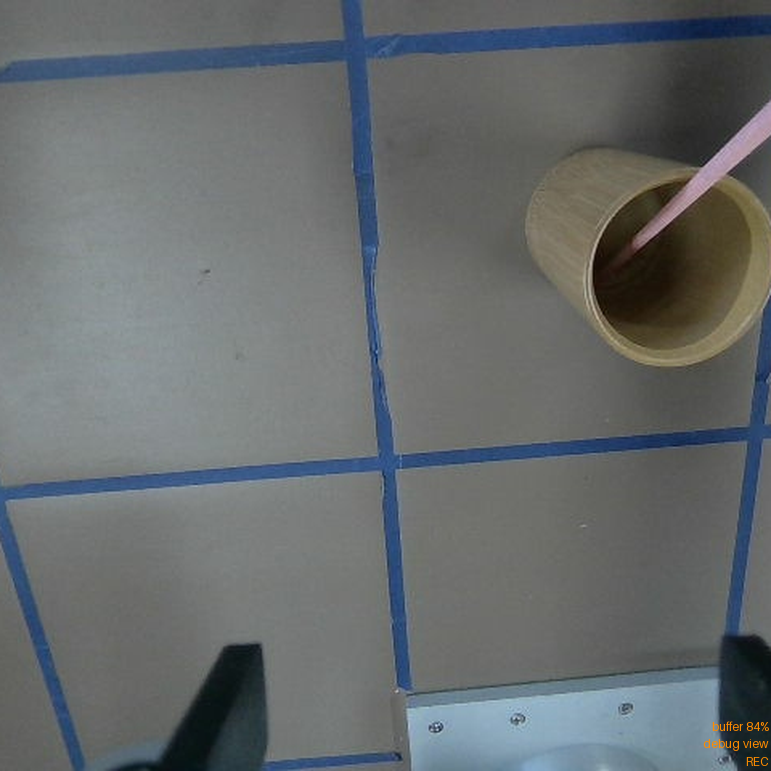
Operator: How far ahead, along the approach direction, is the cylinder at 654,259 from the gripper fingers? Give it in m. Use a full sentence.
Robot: The approach-axis offset between the TCP and the cylinder at 654,259 is 0.259 metres.
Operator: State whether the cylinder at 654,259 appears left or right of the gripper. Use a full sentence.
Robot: To line up with the cylinder at 654,259, the gripper must shift right.
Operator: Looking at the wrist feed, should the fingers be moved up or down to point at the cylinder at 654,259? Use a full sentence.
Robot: In the wrist camera frame, the gripper points at the cylinder at 654,259 by going up.
